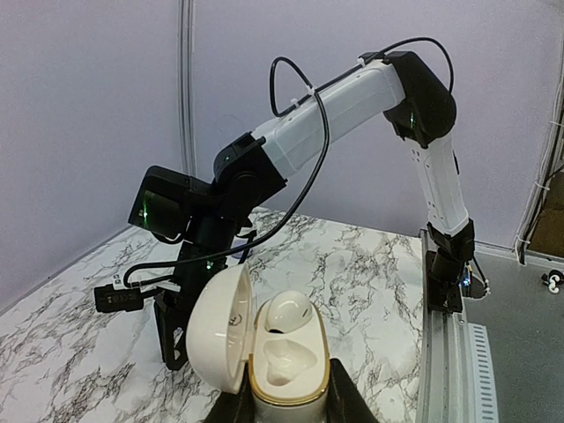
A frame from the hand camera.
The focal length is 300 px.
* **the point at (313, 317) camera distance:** 3.7 inches
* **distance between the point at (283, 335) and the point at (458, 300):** 20.7 inches
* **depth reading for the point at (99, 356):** 13.8 inches
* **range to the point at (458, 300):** 19.0 inches
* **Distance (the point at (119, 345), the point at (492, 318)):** 25.3 inches
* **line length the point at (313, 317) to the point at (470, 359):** 17.0 inches
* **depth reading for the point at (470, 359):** 14.5 inches
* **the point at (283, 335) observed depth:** 3.5 inches
